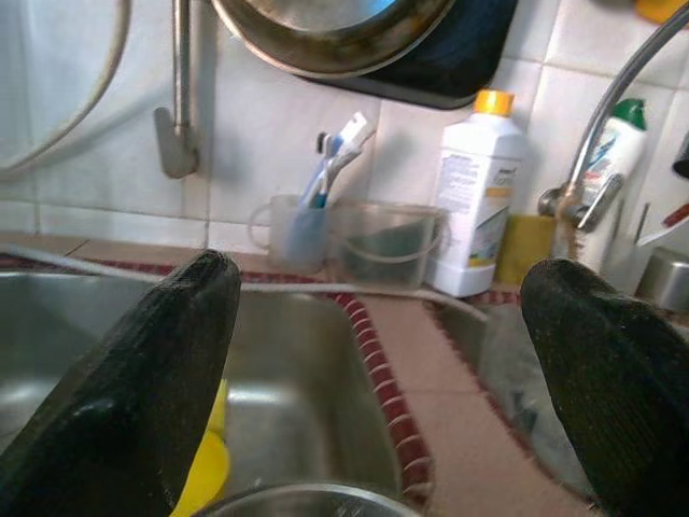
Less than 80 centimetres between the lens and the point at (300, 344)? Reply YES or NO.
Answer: YES
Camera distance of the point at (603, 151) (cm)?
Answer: 52.5
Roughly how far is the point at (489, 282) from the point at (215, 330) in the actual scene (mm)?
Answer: 485
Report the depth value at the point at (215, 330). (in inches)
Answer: 3.3
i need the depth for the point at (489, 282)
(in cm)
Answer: 52.4
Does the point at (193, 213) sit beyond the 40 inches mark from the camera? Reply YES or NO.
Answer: NO
